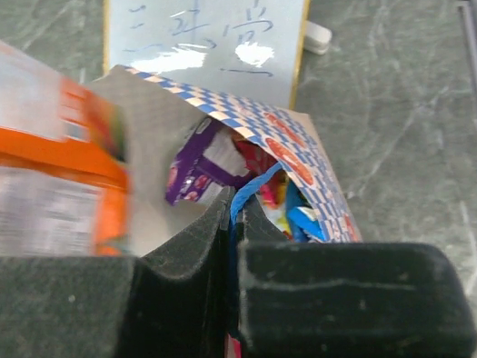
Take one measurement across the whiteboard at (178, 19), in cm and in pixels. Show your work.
Actual size ~ 29.7 cm
Opposite edges: (104, 9), (302, 37)
Size in pixels = sqrt((302 - 104)**2 + (37 - 9)**2) = 200 px
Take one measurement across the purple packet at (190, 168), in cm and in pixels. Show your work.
Actual size ~ 9.1 cm
Opposite edges: (167, 181), (234, 146)
Size in pixels = sqrt((234 - 167)**2 + (181 - 146)**2) = 76 px
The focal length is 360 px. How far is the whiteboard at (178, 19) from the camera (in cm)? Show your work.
Depth = focal length * actual size / size in pixels = 360 * 29.7 / 200 = 53.5 cm
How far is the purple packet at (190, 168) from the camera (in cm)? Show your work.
Depth = focal length * actual size / size in pixels = 360 * 9.1 / 76 = 43.1 cm
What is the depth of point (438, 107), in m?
0.545
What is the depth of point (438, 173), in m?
0.515
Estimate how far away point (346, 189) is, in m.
0.519
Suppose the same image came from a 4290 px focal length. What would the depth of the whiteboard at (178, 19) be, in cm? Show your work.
Depth = focal length * actual size / size in pixels = 4290 * 29.7 / 200 = 637.1 cm
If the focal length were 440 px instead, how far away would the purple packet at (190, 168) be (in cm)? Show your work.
Depth = focal length * actual size / size in pixels = 440 * 9.1 / 76 = 52.7 cm
